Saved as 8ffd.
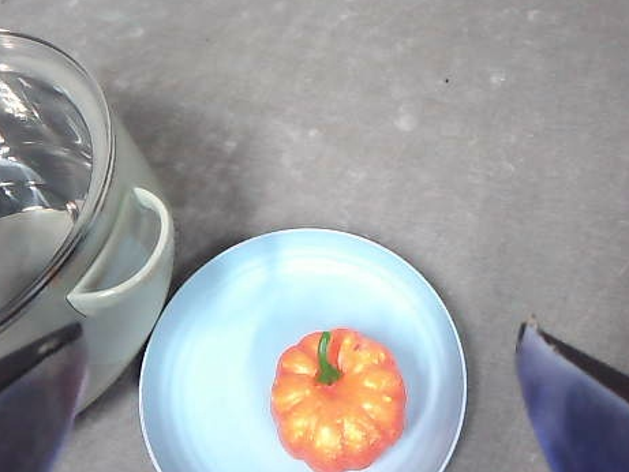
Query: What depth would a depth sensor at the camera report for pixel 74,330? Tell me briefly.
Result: Looks like 4.8 in.
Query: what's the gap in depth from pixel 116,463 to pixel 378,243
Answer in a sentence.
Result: It's 2.4 in farther away.
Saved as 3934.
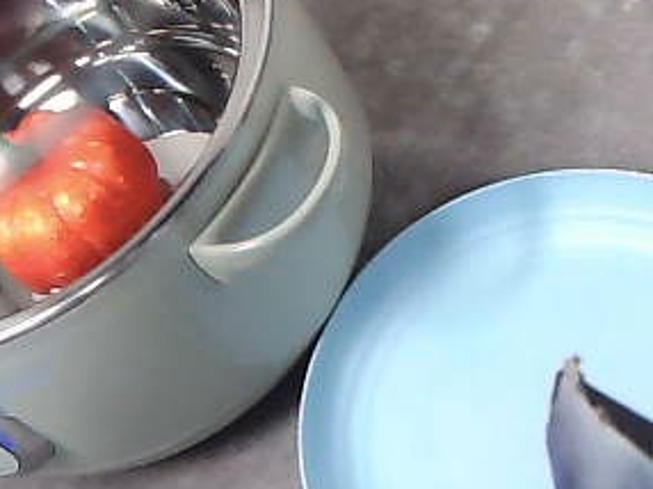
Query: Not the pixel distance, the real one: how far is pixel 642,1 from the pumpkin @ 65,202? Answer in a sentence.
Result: That's roughly 10.9 in.
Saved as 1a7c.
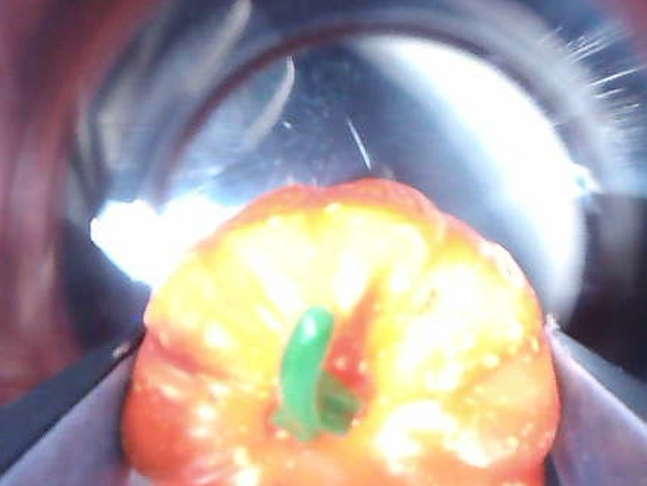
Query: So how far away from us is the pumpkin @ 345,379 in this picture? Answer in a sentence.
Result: That's 3.8 in.
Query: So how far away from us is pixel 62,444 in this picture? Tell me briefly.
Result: 3.7 in, roughly.
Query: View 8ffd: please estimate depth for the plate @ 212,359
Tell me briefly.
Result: 16.2 in or so.
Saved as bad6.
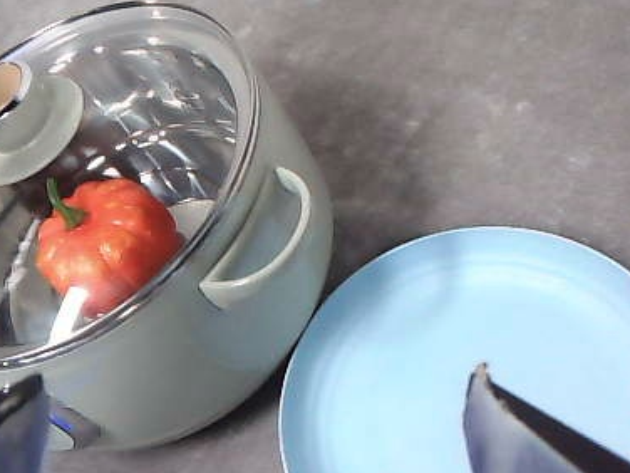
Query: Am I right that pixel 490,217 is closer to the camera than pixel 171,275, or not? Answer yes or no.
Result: no
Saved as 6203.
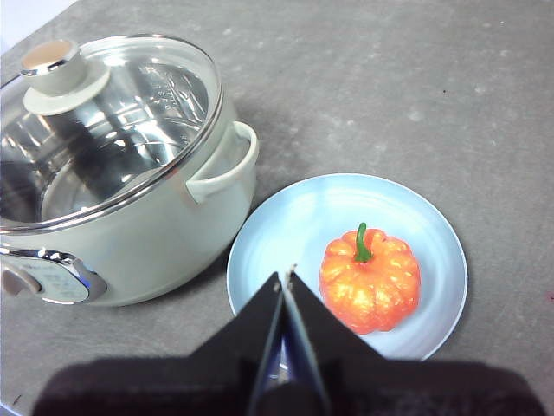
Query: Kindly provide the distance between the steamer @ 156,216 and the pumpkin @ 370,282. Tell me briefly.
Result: Around 6.4 in.
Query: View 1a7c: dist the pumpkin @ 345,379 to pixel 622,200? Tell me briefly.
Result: Roughly 5.2 in in a straight line.
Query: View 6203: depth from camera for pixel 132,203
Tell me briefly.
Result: Around 10.4 in.
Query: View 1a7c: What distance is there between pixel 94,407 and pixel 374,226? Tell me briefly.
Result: Around 2.0 in.
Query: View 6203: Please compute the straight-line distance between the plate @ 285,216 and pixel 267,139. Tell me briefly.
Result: About 5.1 in.
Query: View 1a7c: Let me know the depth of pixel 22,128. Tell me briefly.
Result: 6.1 in.
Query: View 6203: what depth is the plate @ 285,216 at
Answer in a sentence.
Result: The camera is 15.5 in from the plate @ 285,216.
